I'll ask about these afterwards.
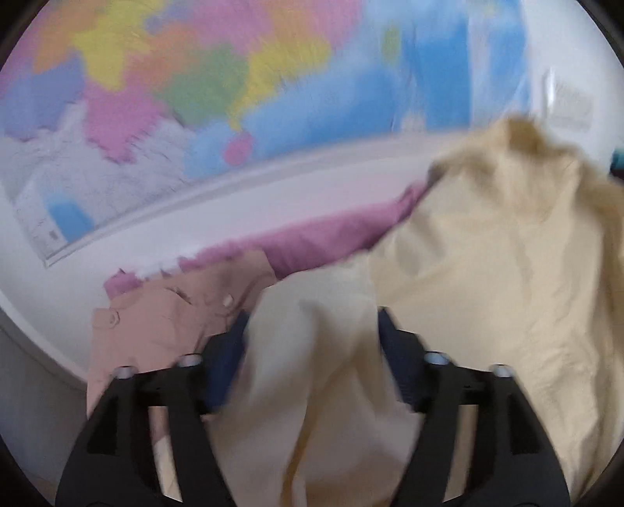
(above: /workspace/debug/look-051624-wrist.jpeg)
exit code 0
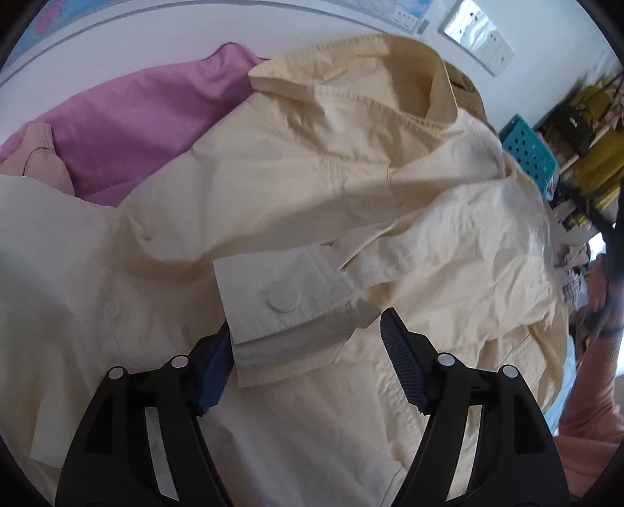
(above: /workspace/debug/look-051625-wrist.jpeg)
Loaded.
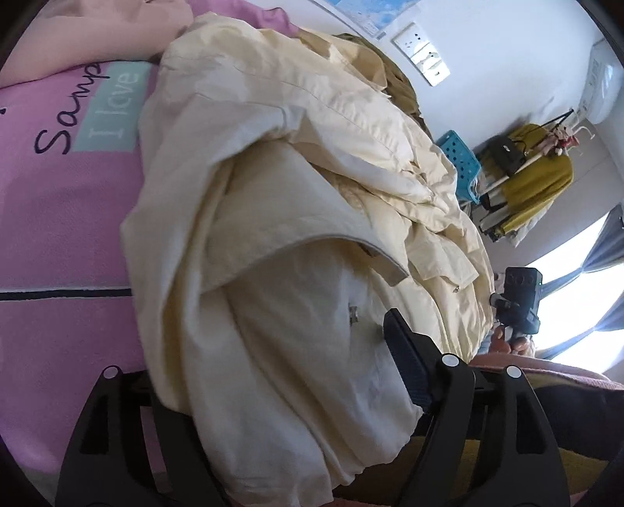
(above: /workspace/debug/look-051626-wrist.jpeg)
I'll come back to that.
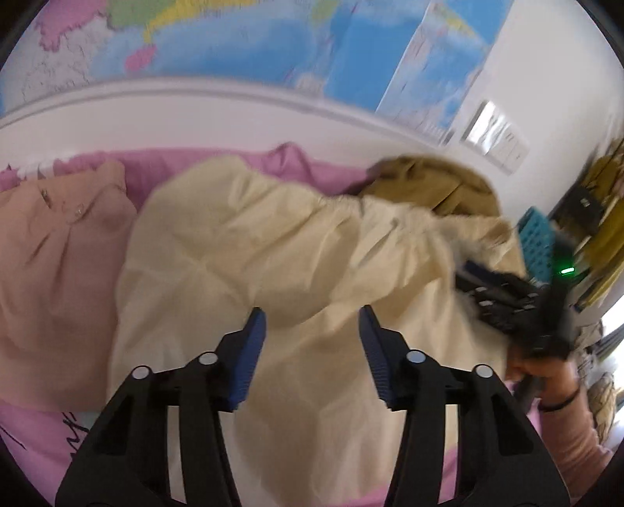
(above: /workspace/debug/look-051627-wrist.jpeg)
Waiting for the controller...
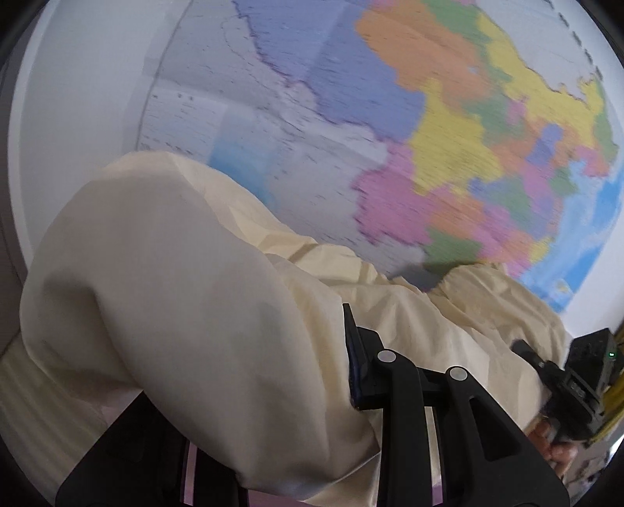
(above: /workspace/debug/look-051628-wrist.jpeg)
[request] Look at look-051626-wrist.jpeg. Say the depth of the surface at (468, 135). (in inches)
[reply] Its depth is about 33.2 inches.
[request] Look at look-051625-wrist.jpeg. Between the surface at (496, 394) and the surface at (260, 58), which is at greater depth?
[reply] The surface at (260, 58) is further away.
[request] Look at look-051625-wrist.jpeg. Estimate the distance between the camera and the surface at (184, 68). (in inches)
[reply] Maybe 6.2 inches.
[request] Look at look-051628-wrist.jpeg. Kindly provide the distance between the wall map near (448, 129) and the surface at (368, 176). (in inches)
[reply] roughly 4.4 inches
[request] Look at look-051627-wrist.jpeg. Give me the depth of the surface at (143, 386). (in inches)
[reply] I'd estimate 2.1 inches.
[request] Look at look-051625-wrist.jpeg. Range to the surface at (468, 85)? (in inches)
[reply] It's roughly 10.2 inches from the lens.
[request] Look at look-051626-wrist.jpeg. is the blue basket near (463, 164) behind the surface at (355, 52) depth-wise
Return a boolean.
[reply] True
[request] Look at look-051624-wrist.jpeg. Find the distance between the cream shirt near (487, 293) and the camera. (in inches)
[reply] It's roughly 7.3 inches from the lens.
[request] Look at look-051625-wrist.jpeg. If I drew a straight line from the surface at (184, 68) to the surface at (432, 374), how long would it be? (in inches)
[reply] The distance is about 11.6 inches.
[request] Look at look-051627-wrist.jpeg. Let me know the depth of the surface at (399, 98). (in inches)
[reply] Maybe 9.2 inches.
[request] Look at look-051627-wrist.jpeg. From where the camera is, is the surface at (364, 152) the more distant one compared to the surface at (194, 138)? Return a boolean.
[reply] True
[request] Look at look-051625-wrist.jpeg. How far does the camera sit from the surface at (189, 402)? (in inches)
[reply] Maybe 2.4 inches.
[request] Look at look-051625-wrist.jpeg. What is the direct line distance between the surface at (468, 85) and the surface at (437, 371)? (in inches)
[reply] It comes to 16.8 inches.
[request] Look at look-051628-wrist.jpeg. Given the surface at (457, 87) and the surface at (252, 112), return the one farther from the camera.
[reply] Probably the surface at (252, 112).
